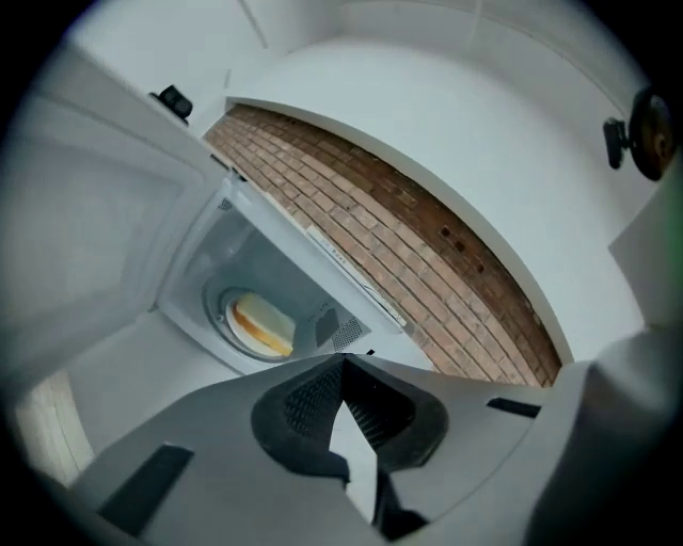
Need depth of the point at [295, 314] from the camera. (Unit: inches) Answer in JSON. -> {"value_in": 18.5}
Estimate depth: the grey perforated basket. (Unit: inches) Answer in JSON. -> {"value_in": null}
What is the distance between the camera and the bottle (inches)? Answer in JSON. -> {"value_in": null}
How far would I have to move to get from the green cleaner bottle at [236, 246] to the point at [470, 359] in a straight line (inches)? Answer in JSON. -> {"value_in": null}
